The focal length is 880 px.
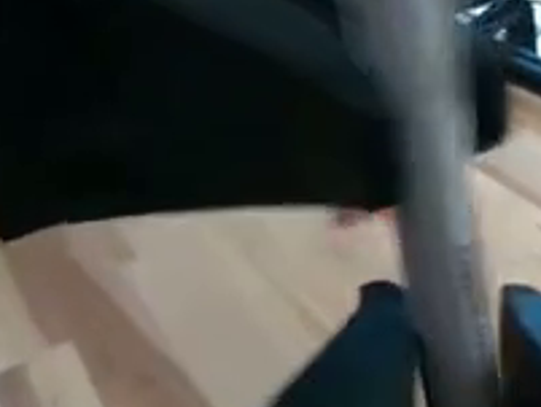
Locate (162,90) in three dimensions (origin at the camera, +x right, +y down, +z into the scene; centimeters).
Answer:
(-1.2, -1.3, 9.9)

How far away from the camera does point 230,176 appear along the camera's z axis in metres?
0.098

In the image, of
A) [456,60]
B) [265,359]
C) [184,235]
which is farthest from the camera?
[184,235]

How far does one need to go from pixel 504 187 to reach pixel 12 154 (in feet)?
1.463

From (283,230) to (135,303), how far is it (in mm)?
98

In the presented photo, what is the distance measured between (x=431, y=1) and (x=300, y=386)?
1.40 inches

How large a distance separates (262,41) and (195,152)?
21 mm

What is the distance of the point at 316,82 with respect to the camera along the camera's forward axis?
0.080 metres

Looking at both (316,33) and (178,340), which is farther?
(178,340)

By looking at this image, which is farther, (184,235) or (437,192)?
(184,235)

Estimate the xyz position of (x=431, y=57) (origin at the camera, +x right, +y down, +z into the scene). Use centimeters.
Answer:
(1.5, -1.3, 7.6)

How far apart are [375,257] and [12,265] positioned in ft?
0.750

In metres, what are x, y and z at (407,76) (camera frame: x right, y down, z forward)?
(0.012, -0.011, 0.077)

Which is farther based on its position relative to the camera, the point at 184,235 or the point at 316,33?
the point at 184,235

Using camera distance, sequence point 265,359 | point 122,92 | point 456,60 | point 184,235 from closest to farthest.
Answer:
point 456,60
point 122,92
point 265,359
point 184,235

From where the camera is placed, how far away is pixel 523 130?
1.912 feet

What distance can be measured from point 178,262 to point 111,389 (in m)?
0.102

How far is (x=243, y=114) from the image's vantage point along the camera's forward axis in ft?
0.298

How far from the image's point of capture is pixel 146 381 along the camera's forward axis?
453mm

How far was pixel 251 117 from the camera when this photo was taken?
9.0cm

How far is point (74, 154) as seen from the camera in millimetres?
121

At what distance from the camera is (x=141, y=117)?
10.6 cm

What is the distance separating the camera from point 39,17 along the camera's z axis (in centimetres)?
11.6
